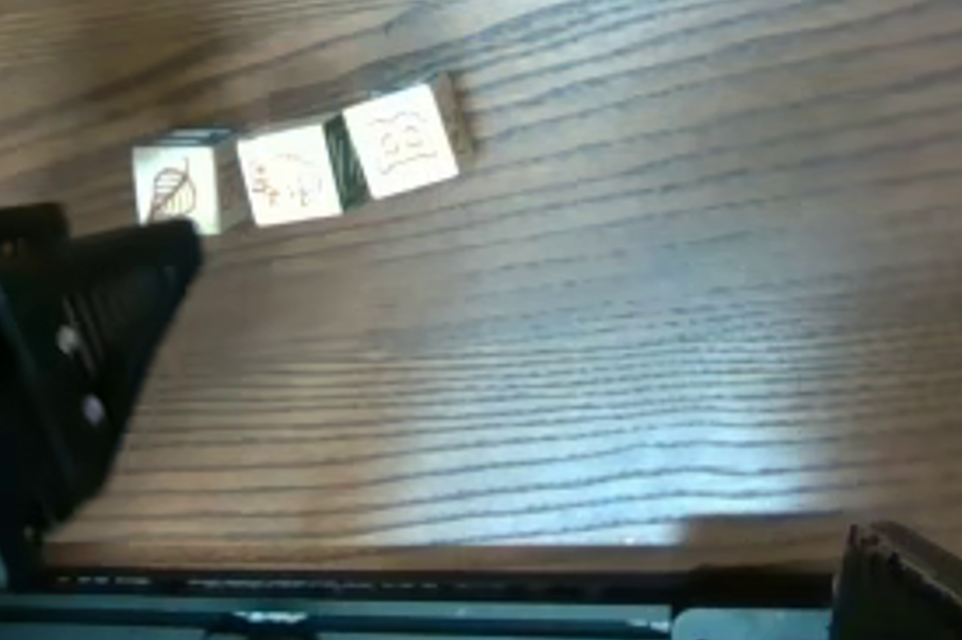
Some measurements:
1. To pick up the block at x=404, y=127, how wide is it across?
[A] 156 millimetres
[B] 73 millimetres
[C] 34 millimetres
C
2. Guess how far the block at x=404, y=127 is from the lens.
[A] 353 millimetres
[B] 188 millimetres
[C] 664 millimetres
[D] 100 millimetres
A
